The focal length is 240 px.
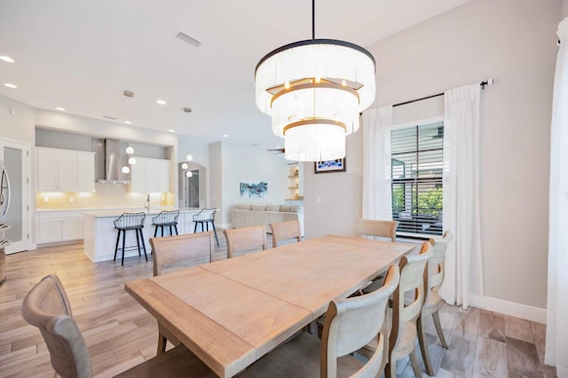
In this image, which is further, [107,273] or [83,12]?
[107,273]

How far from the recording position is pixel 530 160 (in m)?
2.30

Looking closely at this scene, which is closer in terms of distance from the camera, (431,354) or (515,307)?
(431,354)

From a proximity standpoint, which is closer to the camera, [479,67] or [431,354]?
[431,354]

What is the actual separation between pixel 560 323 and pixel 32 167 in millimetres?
8743

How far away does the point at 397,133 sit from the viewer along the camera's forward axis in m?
3.25

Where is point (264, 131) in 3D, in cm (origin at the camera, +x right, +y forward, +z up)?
(-58, 753, 175)

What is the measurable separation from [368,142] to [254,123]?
415 centimetres

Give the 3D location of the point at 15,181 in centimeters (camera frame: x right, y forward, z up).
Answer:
(-560, 517, 15)

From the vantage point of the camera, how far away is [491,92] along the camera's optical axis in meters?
2.52

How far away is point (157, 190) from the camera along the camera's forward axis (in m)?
7.88

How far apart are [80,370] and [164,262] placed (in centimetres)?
99

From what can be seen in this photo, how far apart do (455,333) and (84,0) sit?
483 cm

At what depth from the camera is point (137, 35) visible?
3158 millimetres

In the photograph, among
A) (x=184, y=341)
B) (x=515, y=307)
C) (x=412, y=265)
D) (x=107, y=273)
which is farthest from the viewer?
(x=107, y=273)

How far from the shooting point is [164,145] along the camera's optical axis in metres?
8.10

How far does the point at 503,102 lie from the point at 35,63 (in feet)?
20.3

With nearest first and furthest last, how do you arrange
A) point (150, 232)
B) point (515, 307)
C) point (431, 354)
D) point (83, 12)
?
point (431, 354) < point (515, 307) < point (83, 12) < point (150, 232)

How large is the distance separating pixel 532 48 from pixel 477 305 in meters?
2.60

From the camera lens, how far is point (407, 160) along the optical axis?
318 cm

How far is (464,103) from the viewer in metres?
2.61

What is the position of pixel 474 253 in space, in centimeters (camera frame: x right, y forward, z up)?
(205, 256, -70)

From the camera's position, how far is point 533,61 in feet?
7.54
